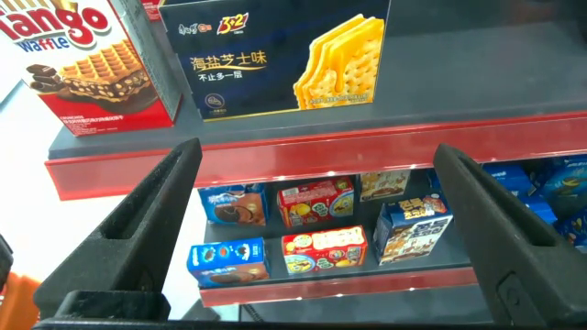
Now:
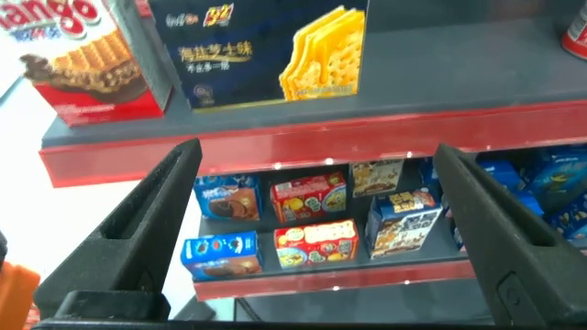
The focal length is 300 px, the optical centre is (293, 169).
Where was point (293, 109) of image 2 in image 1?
[306, 118]
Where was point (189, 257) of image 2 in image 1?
[196, 264]
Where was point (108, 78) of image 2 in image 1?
[117, 88]
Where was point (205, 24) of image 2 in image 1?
[219, 32]
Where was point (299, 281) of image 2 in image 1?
[305, 288]
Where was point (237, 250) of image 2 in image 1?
[244, 257]
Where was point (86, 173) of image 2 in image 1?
[94, 185]
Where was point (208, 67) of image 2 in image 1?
[221, 75]
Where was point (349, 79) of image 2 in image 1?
[366, 87]
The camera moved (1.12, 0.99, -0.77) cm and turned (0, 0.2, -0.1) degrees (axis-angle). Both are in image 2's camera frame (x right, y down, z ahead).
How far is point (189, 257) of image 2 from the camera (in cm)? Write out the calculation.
Same point in image 1: (196, 264)
Lens distortion: small
Without the rotation = (196, 264) rotated by (0, -0.2, 0.1) degrees = (195, 264)
Shift in y = 264 - 257 = 7 px, too small to triangulate
Depth: about 50.1 cm
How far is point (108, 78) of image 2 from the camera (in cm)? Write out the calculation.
Same point in image 1: (117, 88)
Lens distortion: small
Without the rotation = (117, 88) rotated by (0, -0.2, 0.1) degrees = (116, 88)
Shift in y = 88 - 78 = 10 px
Pixels from centre = 88 - 169 = -81 px
Depth = (focal length * move down - pixels from centre * move ahead) / shift = (300 * 0.99 - (-81) * (-0.77)) / 10 = (297 - 62.37) / 10 = 234.63 / 10 = 23.5 cm
